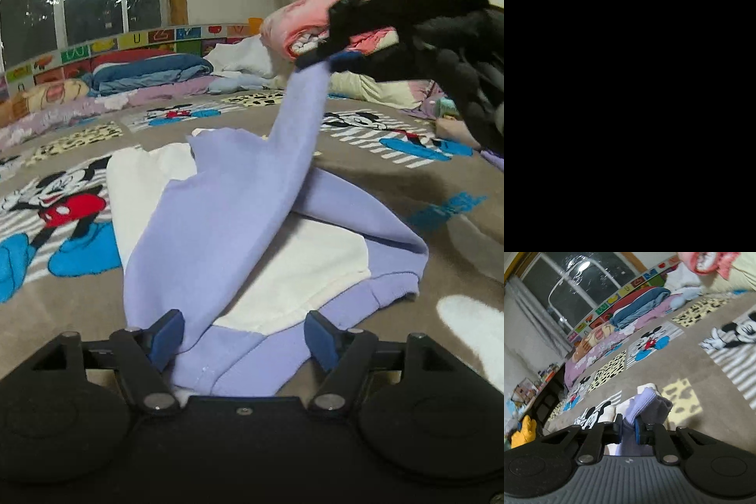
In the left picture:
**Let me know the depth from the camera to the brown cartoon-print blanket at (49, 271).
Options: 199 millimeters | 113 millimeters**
199 millimeters

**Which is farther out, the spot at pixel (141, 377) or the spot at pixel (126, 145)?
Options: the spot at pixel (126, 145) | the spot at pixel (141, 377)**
the spot at pixel (126, 145)

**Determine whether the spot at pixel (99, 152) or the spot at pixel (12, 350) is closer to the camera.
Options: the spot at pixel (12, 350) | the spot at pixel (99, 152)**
the spot at pixel (12, 350)

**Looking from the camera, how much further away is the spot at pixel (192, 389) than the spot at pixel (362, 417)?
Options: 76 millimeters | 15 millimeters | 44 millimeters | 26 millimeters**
76 millimeters

